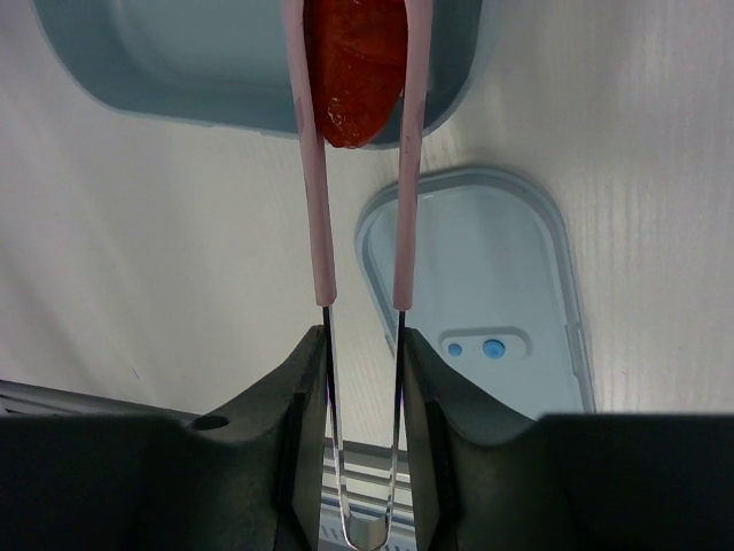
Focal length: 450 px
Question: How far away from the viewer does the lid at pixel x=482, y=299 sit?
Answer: approximately 221 mm

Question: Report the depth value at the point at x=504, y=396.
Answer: approximately 248 mm

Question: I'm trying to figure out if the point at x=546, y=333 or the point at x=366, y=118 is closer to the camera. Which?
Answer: the point at x=366, y=118

